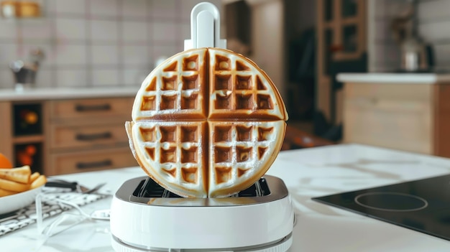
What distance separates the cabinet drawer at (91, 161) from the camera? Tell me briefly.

Close to 415 cm.

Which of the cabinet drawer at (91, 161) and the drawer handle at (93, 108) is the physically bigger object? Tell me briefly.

It'd be the cabinet drawer.

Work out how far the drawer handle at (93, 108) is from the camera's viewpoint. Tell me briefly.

Looks like 413 cm.

